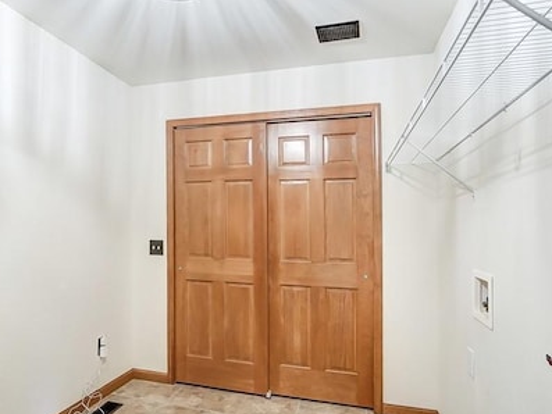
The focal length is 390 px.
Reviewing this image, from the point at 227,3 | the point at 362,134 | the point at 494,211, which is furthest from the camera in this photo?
the point at 362,134

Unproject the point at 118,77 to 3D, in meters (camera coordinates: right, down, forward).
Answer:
(-1.29, -1.05, 3.08)

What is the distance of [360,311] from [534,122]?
1.82 meters

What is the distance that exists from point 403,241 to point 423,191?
1.21 ft

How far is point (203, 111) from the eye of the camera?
3181 mm

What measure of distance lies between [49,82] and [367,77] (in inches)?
85.7

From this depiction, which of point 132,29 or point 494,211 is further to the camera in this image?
point 132,29

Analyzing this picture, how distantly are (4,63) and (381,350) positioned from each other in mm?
3008

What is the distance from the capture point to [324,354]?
9.62 feet

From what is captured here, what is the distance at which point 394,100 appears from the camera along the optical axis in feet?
9.67

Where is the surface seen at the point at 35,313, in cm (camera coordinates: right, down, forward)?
(-145, 64, 213)

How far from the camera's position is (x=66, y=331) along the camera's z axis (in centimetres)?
239

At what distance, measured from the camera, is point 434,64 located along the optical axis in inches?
112

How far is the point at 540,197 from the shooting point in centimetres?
138

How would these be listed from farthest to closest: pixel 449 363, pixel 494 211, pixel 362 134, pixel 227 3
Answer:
pixel 362 134 → pixel 449 363 → pixel 227 3 → pixel 494 211

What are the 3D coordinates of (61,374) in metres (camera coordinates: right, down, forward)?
(-1.41, 1.10, 2.34)

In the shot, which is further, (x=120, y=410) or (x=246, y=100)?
(x=246, y=100)

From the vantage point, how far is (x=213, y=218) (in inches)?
123

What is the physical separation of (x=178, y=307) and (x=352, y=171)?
69.3 inches

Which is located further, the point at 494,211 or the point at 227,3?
the point at 227,3

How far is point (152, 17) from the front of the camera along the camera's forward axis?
7.27 ft

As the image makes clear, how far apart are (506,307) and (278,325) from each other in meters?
1.71

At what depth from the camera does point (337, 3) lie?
7.27 ft
